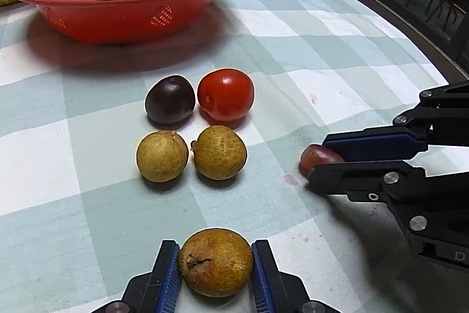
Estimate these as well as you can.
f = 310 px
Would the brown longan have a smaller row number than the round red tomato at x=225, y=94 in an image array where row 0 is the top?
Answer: no
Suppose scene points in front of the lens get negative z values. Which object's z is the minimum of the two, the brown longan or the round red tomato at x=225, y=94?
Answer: the round red tomato
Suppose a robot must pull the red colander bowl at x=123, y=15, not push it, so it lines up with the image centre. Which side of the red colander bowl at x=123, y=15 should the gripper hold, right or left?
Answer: right
